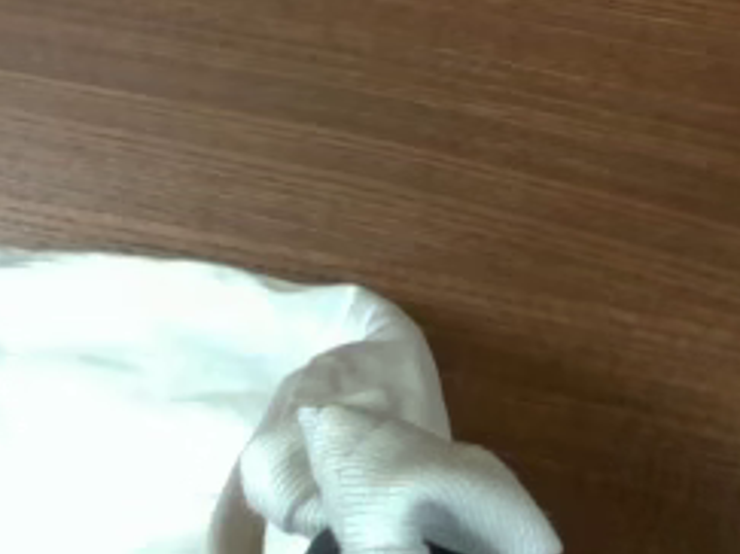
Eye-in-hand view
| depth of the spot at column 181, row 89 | 31.8 centimeters |
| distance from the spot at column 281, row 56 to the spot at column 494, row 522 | 24.1 centimeters |
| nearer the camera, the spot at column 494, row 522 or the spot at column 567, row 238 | the spot at column 494, row 522 |
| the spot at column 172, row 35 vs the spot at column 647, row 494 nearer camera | the spot at column 647, row 494 |
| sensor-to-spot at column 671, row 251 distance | 27.9 centimeters |
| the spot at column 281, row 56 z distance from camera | 31.3 centimeters |
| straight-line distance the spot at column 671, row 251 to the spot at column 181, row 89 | 16.1 centimeters |
